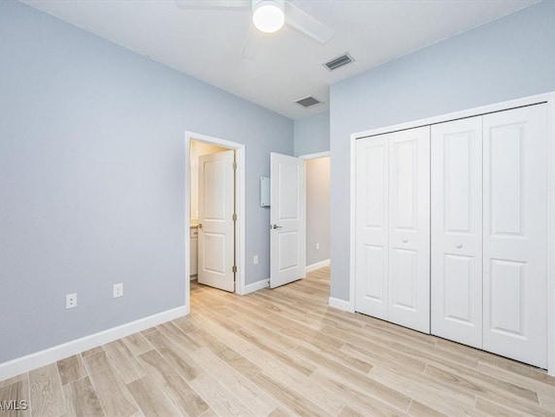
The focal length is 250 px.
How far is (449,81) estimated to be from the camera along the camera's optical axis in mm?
2343

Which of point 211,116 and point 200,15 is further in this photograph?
point 211,116

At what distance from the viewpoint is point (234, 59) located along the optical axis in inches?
103

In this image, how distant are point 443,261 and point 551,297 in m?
0.70

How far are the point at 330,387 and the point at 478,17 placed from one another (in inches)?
122

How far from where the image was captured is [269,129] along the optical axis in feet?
13.0

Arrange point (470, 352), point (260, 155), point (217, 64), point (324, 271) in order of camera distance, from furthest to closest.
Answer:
point (324, 271) > point (260, 155) > point (217, 64) > point (470, 352)

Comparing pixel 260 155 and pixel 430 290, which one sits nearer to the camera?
pixel 430 290

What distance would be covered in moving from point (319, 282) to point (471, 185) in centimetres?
256

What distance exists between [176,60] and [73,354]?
9.55 ft

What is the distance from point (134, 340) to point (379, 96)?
350 cm

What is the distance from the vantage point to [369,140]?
2.84 meters

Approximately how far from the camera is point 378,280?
2776mm

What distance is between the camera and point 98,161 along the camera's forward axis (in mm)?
2230

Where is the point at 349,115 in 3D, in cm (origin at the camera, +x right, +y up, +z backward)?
(85, 109, -297)

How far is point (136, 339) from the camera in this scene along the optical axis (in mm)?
2326

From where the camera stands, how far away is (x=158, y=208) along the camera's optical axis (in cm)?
264

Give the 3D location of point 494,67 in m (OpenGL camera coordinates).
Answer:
(1.80, 1.17, -2.13)

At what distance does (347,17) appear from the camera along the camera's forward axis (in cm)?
206

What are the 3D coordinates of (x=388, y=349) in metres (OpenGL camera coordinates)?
(0.97, -1.22, -2.20)

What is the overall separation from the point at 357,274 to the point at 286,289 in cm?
125

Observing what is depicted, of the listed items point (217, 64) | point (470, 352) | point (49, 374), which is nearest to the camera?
point (49, 374)

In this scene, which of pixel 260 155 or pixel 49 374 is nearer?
pixel 49 374
